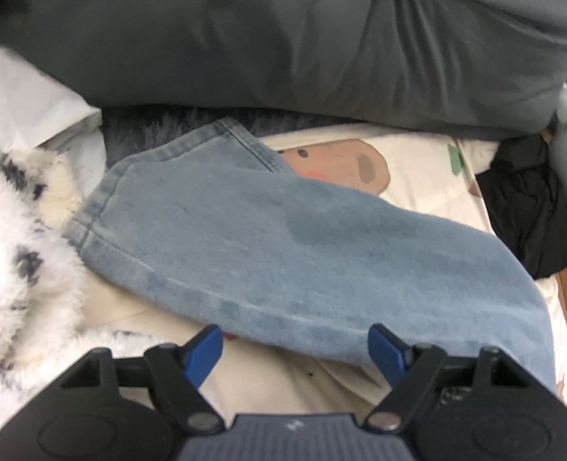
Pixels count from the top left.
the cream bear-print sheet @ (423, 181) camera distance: 14 inches.
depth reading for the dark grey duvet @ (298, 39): 8 inches.
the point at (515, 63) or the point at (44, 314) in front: The point at (44, 314).
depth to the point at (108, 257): 7 inches.
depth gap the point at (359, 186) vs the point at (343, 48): 3 inches.
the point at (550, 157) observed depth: 16 inches.
